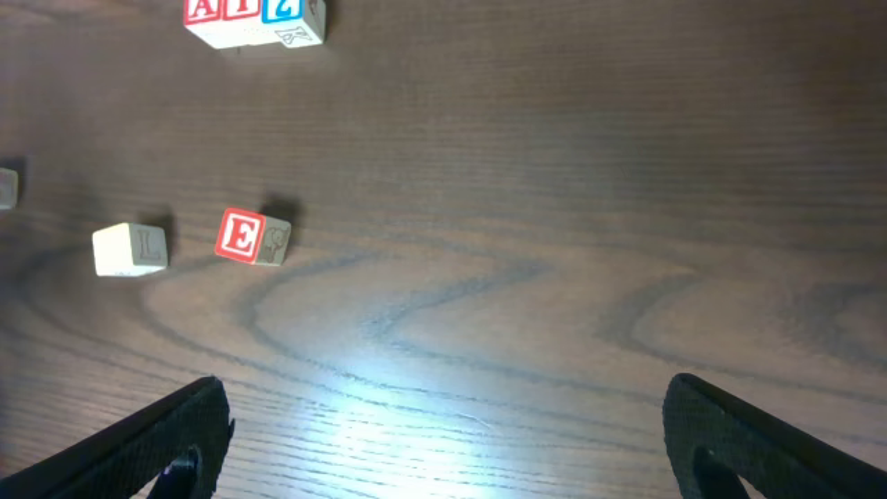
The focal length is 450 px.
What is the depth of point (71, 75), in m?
0.357
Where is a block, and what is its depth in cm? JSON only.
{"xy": [130, 255], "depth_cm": 29.1}
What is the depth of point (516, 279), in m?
0.264
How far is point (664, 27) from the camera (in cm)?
25.6
